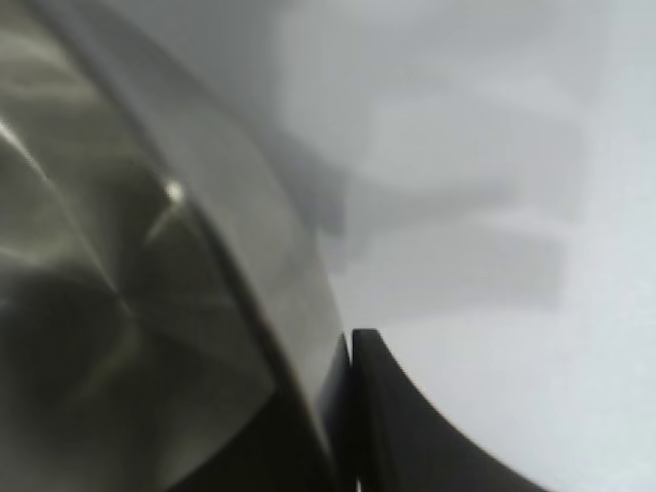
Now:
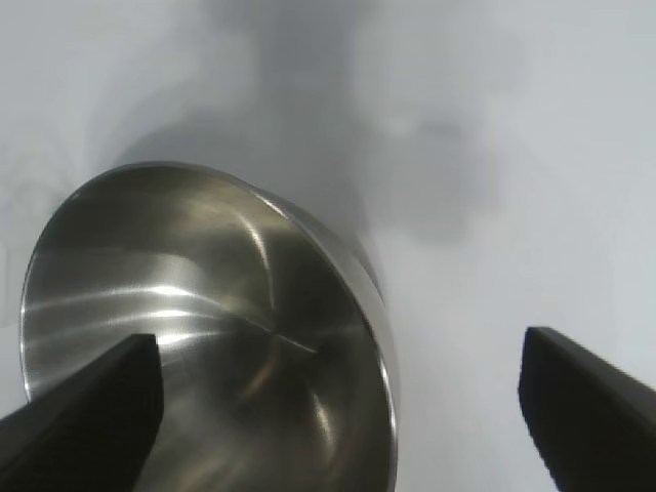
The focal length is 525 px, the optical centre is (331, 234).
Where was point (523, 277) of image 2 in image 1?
[417, 169]
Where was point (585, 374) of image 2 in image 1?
on the gripper
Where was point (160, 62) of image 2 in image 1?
out of view
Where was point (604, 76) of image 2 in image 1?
out of view
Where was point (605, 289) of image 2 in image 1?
[546, 181]
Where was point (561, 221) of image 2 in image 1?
[478, 68]
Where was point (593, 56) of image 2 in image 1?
out of view
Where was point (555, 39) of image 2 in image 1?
out of view
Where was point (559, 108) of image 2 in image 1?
out of view
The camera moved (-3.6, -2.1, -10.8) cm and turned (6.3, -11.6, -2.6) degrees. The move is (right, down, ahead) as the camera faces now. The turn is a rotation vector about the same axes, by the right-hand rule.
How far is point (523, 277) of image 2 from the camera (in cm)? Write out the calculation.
Match in image 1: (417, 169)
Lens distortion: small
Without the rotation = (417, 169) rotated by (-6.3, 11.6, 2.6) degrees = (532, 232)
Parallax in y = 232 − 277 = -45 px
Pixels from centre = 232 − 234 = -2 px
Depth = (focal length × move down − pixels from centre × move ahead) ÷ parallax = (525 × (-2.1) − (-2) × (-10.8)) ÷ (-45) = (-1102.5 − 21.6) ÷ (-45) = -1124.1 ÷ (-45) = 25.0 cm
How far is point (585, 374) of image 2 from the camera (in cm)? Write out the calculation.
Match in image 1: it moves with the camera, so can't triangulate
Depth by eye ≈ 9.5 cm
